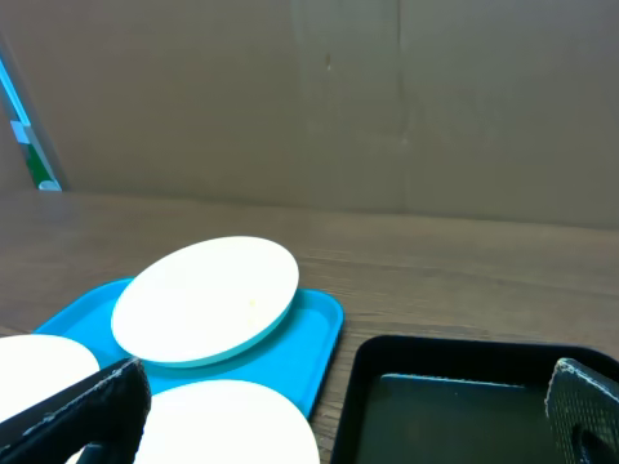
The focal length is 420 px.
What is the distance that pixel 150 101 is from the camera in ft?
2.467

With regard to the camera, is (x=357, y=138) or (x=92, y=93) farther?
(x=92, y=93)

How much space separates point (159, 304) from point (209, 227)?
237mm

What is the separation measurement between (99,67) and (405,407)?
0.764 metres

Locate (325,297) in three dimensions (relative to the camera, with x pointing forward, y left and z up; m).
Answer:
(0.427, -0.017, -0.066)

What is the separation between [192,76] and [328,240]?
1.153 feet

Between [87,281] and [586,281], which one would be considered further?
[87,281]

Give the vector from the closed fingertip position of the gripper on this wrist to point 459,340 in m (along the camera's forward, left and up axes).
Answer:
(0.214, -0.106, -0.048)

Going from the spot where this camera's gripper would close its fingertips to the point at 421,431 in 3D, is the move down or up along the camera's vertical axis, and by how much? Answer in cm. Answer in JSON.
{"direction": "down", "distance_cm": 10.4}

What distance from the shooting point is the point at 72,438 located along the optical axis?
0.074m

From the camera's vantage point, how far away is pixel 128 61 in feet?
2.402

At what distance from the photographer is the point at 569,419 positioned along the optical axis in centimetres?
8.3

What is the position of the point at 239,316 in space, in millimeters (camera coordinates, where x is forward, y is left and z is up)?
(425, 69, -84)

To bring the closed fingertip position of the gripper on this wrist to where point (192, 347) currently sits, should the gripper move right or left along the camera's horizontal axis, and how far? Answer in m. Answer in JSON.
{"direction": "left", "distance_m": 0.113}

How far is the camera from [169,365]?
1.190 ft

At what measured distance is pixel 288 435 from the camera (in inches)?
10.75

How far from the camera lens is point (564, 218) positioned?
1.786ft

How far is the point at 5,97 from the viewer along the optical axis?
97.9 cm

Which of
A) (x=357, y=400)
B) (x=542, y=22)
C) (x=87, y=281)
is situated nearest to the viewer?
(x=357, y=400)

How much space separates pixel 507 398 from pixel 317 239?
346 mm

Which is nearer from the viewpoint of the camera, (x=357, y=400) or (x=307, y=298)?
(x=357, y=400)

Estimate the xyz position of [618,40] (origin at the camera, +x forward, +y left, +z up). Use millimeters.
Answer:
(432, -344, 214)

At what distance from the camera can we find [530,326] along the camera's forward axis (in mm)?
372

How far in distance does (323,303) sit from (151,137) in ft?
1.748

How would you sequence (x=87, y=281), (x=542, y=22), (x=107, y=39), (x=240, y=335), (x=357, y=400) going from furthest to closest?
(x=107, y=39), (x=87, y=281), (x=542, y=22), (x=240, y=335), (x=357, y=400)

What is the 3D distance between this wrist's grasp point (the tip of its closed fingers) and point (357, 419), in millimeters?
225

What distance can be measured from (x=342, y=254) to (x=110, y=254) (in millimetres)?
338
